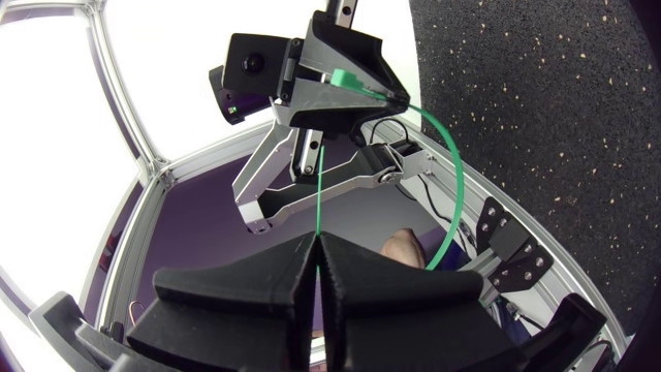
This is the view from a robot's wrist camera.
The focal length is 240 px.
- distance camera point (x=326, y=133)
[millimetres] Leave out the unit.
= 170
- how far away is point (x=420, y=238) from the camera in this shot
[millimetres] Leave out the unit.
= 1472
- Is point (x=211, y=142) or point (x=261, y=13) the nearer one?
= point (x=261, y=13)
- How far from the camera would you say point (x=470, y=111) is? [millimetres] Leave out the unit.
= 313
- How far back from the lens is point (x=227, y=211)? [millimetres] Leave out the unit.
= 1753
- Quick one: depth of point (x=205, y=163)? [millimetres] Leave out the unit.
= 746
